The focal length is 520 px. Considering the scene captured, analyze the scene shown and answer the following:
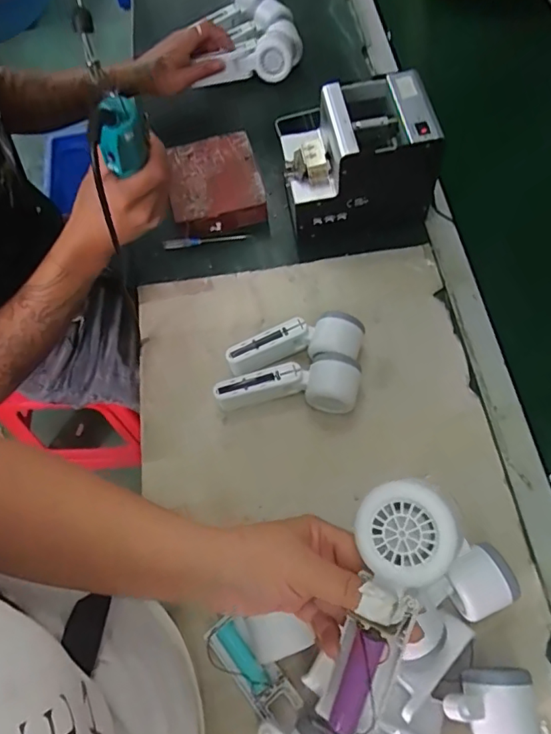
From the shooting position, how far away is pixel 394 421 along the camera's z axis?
60.5cm

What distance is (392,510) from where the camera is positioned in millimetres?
294

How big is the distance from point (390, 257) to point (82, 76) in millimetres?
527

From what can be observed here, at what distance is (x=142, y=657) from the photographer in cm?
37.8

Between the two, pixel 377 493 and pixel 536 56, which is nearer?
pixel 377 493

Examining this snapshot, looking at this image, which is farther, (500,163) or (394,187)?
(500,163)

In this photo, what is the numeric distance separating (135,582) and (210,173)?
58.3 centimetres

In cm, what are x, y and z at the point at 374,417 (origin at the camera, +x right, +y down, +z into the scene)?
(11.7, 5.9, 61.0)

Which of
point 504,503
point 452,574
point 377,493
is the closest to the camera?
point 377,493

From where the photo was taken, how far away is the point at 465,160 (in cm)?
113.5

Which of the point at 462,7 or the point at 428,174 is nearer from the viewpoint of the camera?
the point at 428,174

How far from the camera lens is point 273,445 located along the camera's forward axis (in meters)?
0.615

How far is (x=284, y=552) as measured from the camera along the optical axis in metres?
0.303

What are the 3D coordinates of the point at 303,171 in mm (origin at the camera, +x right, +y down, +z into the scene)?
(35, -248, 657)

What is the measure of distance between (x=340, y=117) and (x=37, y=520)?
0.531 metres

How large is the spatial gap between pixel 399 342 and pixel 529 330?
0.651 m

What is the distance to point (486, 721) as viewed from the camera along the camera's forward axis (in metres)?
0.438

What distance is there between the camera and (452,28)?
0.955 m

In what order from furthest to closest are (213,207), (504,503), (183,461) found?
1. (213,207)
2. (183,461)
3. (504,503)

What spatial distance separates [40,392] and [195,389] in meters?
0.363

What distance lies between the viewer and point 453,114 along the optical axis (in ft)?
3.535

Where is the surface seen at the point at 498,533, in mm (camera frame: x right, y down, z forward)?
(234, 175, 543)

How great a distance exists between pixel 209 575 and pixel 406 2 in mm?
1067
